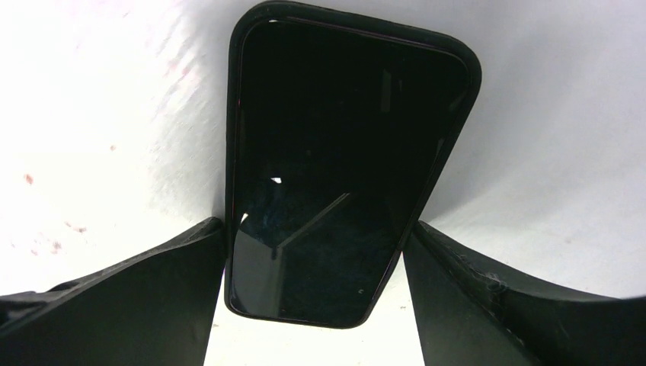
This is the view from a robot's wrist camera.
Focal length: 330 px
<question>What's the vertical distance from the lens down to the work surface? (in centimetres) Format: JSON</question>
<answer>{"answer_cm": 11.0}</answer>
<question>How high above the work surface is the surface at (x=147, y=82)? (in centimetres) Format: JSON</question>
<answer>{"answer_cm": 0.0}</answer>
